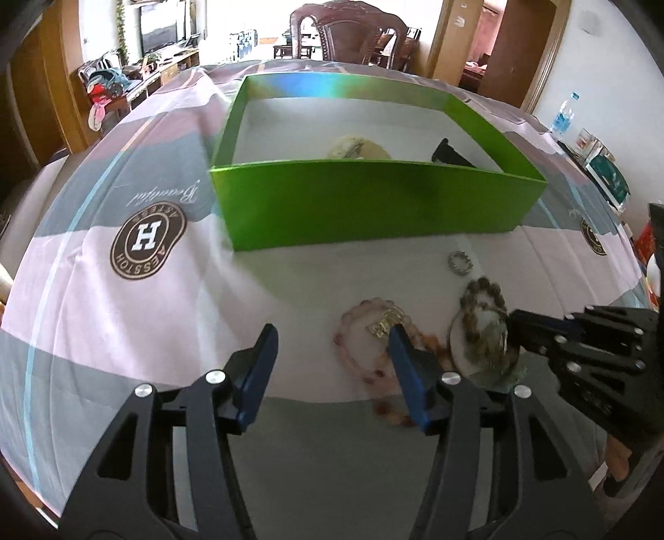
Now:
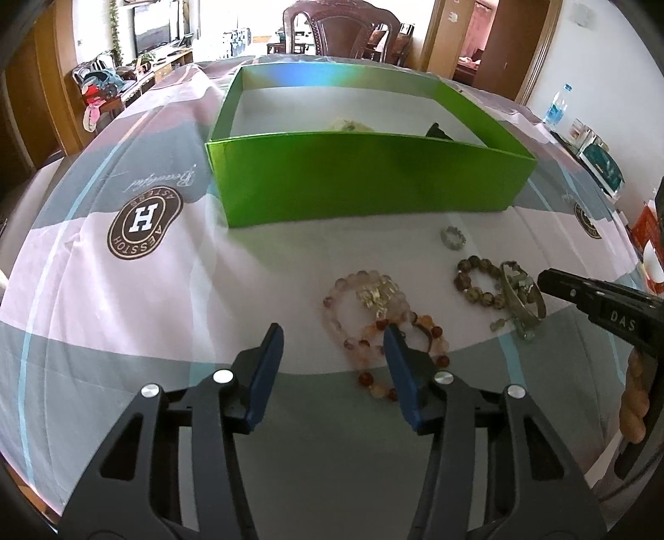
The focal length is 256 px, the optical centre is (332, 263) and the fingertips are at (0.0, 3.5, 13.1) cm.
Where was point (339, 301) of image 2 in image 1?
[349, 332]
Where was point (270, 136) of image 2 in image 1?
[273, 164]
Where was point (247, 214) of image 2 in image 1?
[252, 238]
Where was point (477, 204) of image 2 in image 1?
[486, 226]
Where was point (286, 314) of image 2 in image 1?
[294, 344]
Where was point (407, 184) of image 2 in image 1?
[416, 210]
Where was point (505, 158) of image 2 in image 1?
[514, 181]
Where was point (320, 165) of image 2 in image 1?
[328, 194]
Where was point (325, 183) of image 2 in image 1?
[333, 210]
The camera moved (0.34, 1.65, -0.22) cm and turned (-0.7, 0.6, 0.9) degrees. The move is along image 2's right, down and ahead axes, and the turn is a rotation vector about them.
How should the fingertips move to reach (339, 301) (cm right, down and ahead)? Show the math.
In image 1: (349, 332)
Lens distortion: small
Without the rotation = (349, 332) rotated by (0.7, -0.6, -0.9) degrees = (347, 328)
Parallax in y = 328 − 301 = 27 px
Pixels from centre = 328 − 263 = 65 px
Depth = (focal length × move down − pixels from centre × move ahead) / parallax = (256 × 1.65 − 65 × (-0.22)) / 27 = (422.4 − (-14.3)) / 27 = 436.7 / 27 = 16.2 cm
Right of the camera = (x − centre x) × depth / focal length = (339 − 332) × 16.2 / 256 = 0.4 cm
Down from the camera = (y − centre y) × depth / focal length = (301 − 263) × 16.2 / 256 = 2.4 cm
From the fingertips = (right, down, depth) − fingertips = (0.4, 2.4, 16.2) − (0.0, 3.5, 13.1) = (0.4, -1.1, 3.1) cm
Would the fingertips close on that exact spot? no
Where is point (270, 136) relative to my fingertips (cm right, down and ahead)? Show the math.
In image 1: (273, 164)
Lens distortion: too large to triangulate
Depth by eye ≈ 12.3 cm
Right of the camera ≈ -3.4 cm
Down from the camera ≈ -6.8 cm
From the fingertips = (right, down, depth) − fingertips = (-3.4, -6.8, 12.3) − (0.0, 3.5, 13.1) = (-3.4, -10.3, -0.8) cm
Would the fingertips close on that exact spot? no
